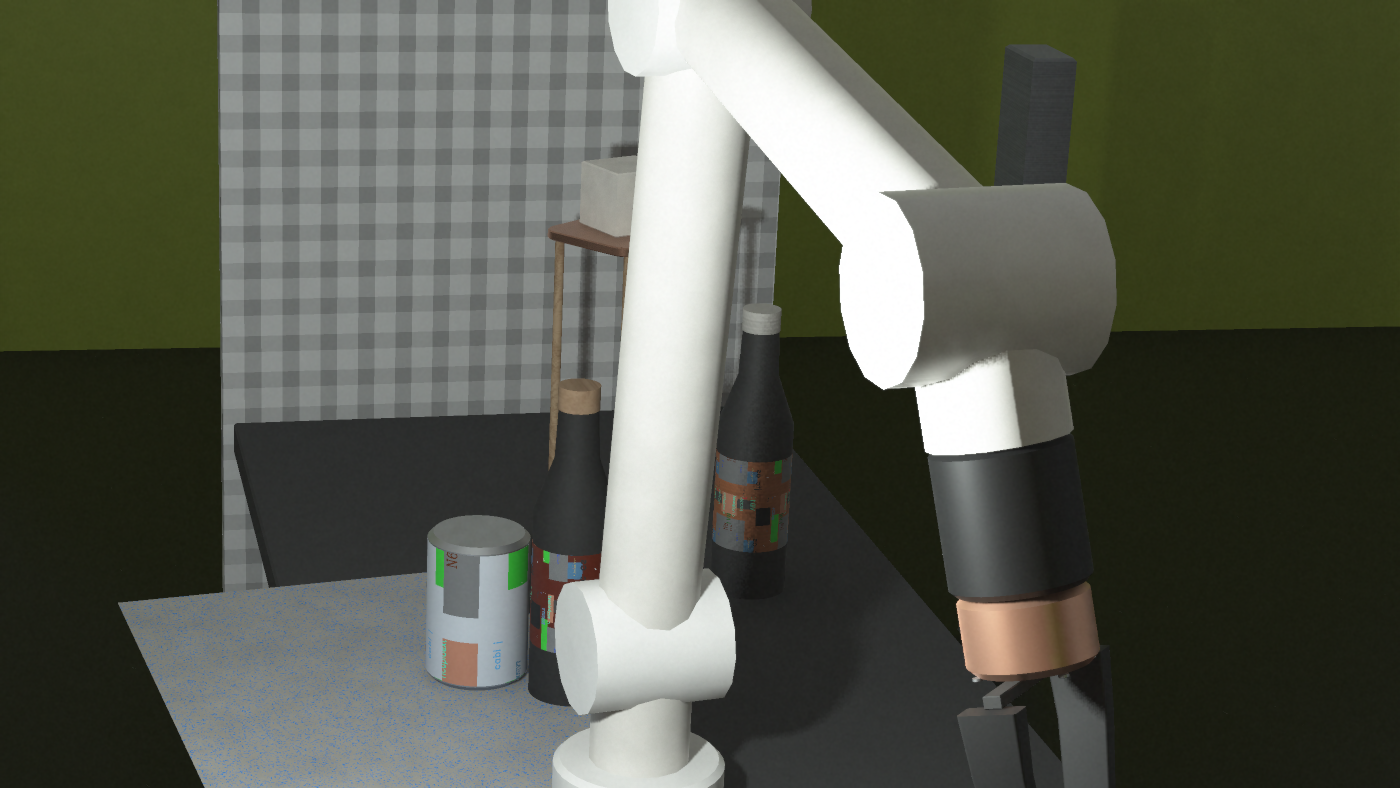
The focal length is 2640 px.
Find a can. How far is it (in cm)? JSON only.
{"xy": [477, 602], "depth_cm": 187.7}
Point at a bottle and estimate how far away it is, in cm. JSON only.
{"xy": [565, 527], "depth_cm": 184.3}
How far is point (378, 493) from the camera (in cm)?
228.5
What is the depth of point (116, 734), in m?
3.20
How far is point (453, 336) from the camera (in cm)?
247.3
